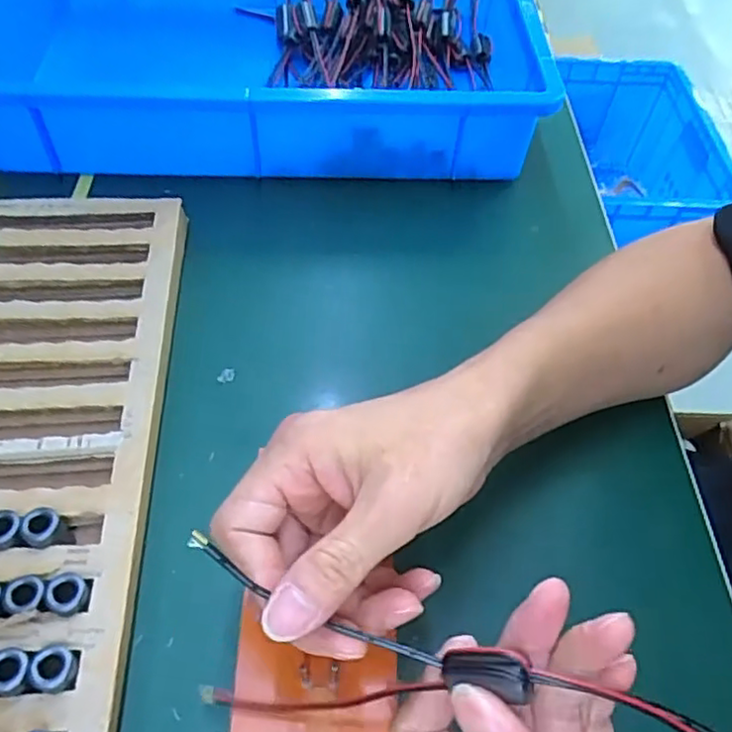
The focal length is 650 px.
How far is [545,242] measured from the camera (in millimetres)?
474

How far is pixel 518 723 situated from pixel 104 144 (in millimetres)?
435

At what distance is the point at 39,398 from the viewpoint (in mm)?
351

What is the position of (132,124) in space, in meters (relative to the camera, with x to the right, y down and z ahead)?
(-0.158, -0.163, 0.444)

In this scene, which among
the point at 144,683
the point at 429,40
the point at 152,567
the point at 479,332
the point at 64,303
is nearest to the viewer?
the point at 144,683

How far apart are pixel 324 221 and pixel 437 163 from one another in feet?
0.315

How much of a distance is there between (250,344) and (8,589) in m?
0.190

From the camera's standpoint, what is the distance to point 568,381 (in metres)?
0.327

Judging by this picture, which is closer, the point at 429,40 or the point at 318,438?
the point at 318,438

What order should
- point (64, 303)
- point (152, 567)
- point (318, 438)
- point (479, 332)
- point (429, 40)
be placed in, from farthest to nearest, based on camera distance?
1. point (429, 40)
2. point (479, 332)
3. point (64, 303)
4. point (152, 567)
5. point (318, 438)

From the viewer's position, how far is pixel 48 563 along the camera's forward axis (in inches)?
11.70

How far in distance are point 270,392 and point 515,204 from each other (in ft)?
0.773

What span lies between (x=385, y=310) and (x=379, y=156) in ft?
0.391

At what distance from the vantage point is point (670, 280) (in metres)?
0.359

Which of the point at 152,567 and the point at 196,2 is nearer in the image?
the point at 152,567

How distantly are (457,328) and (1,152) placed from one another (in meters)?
0.339

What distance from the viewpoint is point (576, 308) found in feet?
1.119

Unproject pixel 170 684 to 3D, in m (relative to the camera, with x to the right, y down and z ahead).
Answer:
(-0.089, 0.145, 0.293)

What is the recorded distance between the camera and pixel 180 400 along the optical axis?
37.3 centimetres

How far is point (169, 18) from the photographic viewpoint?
0.599 m

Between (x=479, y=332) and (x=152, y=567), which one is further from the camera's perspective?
(x=479, y=332)

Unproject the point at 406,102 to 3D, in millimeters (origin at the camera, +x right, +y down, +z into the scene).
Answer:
(27, -175, 438)

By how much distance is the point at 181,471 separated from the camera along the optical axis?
13.84 inches
